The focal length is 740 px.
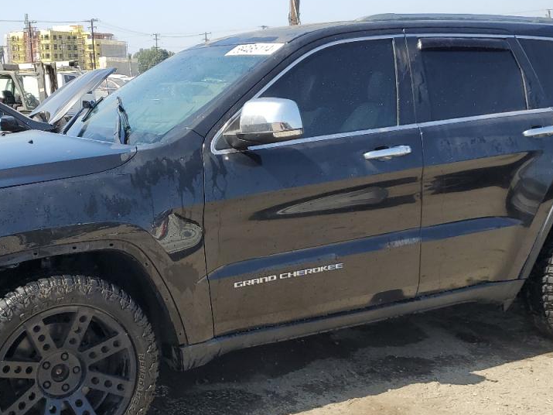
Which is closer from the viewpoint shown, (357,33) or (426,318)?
(357,33)

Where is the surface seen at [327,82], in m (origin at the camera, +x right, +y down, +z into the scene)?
(0.25, -0.63, 3.83)

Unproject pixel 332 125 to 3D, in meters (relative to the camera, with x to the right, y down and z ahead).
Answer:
(0.28, -0.41, 3.77)

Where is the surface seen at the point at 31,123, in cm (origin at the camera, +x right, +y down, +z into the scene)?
(-220, -75, 655)

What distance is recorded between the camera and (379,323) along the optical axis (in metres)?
5.19

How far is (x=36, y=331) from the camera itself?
3016 mm

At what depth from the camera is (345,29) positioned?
3.95 metres

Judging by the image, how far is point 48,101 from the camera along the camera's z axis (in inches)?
362

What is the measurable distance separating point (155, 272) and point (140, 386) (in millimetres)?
511

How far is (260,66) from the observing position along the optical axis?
367 cm

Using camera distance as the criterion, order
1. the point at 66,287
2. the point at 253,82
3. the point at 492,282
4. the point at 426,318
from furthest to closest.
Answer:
1. the point at 426,318
2. the point at 492,282
3. the point at 253,82
4. the point at 66,287

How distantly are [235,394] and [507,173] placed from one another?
1.93 m

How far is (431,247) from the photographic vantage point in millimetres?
4010

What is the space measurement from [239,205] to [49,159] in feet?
2.87

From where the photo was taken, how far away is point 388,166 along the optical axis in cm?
383

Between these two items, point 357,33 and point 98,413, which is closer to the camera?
point 98,413

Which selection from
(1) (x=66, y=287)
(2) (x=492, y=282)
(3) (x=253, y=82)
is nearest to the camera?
(1) (x=66, y=287)

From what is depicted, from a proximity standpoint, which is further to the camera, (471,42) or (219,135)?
(471,42)

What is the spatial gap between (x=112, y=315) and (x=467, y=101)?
7.57 ft

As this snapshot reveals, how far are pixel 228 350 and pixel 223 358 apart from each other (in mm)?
1014

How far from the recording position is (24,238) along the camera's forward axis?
9.60ft

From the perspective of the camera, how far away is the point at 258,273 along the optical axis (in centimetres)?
349

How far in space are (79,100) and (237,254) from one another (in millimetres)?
5840
